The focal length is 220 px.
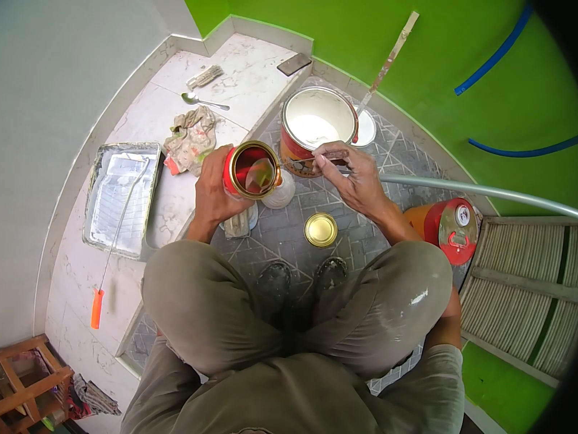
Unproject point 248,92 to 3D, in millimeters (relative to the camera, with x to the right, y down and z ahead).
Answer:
(-116, -389, 612)

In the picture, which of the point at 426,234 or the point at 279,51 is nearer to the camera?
the point at 426,234

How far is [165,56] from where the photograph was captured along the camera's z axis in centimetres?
57.6

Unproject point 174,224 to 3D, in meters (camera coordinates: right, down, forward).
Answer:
(-0.328, 0.021, 0.583)

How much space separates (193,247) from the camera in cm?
23.2

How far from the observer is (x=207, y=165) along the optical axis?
38.4 cm

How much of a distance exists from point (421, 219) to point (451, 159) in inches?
13.03

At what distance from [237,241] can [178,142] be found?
346mm

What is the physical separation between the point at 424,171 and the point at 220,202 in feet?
2.406

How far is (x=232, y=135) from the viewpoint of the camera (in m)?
0.599

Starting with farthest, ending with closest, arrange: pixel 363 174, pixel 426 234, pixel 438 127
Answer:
pixel 438 127 > pixel 426 234 > pixel 363 174

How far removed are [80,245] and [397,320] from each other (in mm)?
979

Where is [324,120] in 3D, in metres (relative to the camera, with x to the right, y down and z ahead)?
(0.107, -0.278, 0.597)

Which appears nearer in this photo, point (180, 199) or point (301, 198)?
point (180, 199)

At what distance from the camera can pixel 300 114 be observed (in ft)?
1.974

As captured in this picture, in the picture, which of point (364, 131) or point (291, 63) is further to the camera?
point (364, 131)

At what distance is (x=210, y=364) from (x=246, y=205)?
11.70 inches

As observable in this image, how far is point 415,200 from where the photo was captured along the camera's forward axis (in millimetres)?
703

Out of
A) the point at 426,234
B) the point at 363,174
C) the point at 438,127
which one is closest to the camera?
the point at 363,174

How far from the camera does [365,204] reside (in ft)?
1.041

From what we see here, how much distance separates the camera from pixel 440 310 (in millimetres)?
209

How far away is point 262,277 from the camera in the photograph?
606 mm

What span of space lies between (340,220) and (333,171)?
0.401 metres
